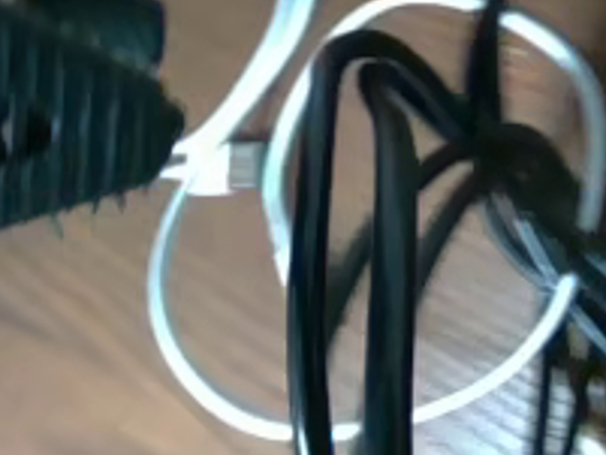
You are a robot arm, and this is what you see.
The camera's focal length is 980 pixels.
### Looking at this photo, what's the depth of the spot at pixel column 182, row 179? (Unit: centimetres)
28.1 cm, roughly.

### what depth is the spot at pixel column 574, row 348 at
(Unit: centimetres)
It's 20.4 cm away.

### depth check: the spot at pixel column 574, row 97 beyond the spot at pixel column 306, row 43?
no

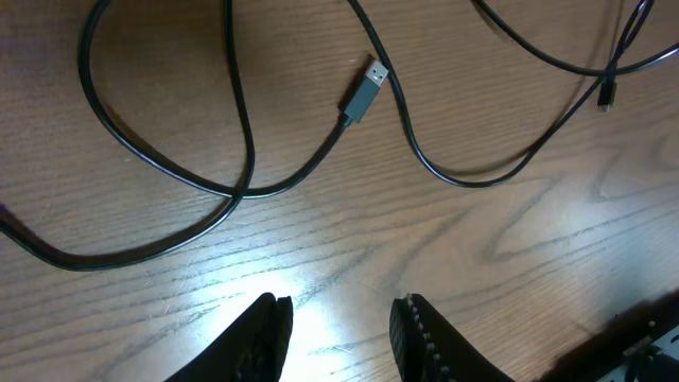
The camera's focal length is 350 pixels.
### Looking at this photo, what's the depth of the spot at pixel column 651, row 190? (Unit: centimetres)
36.9 cm, roughly.

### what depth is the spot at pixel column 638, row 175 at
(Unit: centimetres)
It's 35.6 cm away.

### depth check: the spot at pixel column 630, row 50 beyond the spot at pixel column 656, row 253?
no

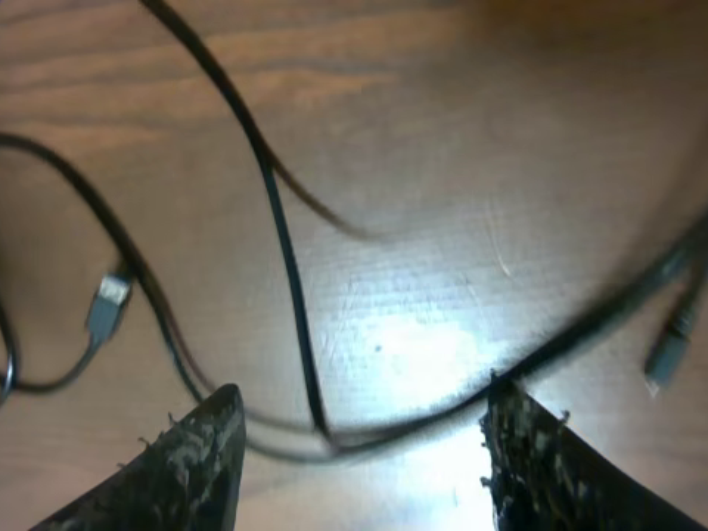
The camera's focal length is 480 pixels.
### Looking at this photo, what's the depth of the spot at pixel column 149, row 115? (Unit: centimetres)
20.9 cm, roughly.

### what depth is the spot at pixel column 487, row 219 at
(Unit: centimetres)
It's 18.7 cm away.

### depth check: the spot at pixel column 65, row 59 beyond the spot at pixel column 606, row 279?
yes

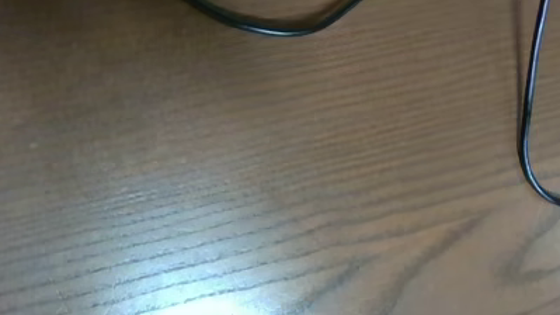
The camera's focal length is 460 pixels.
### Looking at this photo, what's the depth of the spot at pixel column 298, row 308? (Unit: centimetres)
23.4 cm, roughly.

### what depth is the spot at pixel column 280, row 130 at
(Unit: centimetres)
It's 22.4 cm away.

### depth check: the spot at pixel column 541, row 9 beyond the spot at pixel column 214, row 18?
yes

